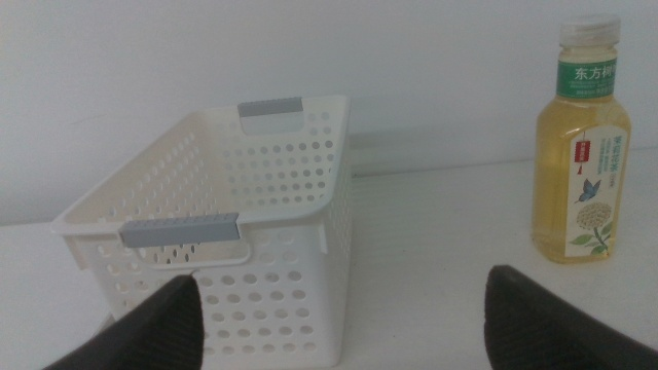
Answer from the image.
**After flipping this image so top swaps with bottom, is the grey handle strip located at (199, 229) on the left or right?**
left

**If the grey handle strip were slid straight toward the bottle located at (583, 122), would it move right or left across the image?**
right

